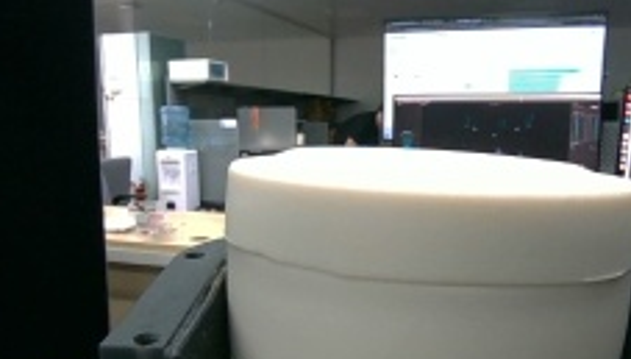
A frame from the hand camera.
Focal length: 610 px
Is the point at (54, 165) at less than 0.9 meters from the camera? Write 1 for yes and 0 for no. 0
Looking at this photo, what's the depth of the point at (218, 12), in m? Maybe 4.763 meters.
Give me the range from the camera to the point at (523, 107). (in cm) It's roughly 175.8 centimeters from the lens.
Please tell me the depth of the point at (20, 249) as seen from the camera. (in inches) The depth is 52.2 inches.
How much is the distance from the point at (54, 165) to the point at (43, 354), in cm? My estimate is 41.8 centimeters.
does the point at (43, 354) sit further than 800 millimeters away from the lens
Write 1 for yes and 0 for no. 1
